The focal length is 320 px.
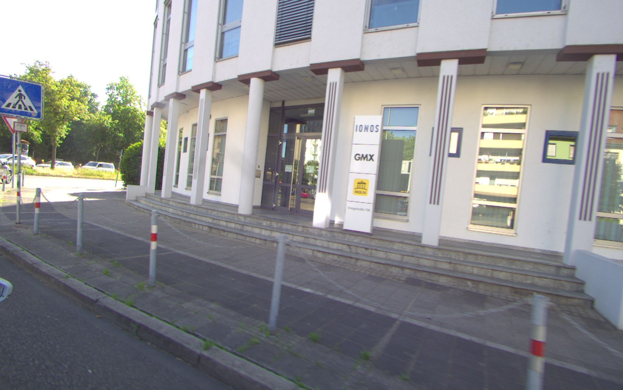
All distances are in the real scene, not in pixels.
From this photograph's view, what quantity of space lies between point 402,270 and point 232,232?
4.04m

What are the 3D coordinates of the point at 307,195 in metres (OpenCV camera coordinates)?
(-0.23, -0.36, 14.06)

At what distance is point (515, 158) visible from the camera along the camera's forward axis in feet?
23.3

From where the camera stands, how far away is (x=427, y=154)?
7.60 meters

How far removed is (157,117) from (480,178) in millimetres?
12357

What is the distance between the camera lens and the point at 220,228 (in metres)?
8.10

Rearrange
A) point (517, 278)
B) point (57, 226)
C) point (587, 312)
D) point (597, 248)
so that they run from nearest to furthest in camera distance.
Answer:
point (587, 312)
point (517, 278)
point (597, 248)
point (57, 226)

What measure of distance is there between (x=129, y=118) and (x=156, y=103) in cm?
6050

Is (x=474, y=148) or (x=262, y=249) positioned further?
(x=474, y=148)

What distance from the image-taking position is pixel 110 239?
660cm

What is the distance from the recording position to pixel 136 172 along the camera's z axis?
58.2ft

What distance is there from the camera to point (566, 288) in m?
5.14

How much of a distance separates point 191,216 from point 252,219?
2.23 metres

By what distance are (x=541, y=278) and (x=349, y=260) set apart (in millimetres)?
3179

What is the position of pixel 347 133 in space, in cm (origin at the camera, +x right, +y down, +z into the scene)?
(91, -179, 847)

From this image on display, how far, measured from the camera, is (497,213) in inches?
282

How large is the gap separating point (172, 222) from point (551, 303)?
8.94 metres

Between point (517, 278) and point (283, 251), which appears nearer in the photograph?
point (517, 278)

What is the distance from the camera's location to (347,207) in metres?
7.06

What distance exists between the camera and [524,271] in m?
5.53

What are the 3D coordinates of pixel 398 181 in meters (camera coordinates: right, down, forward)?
(2.15, -0.54, 8.04)

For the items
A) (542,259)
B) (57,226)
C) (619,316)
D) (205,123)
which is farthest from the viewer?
(205,123)

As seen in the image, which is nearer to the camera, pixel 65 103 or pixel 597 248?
pixel 597 248
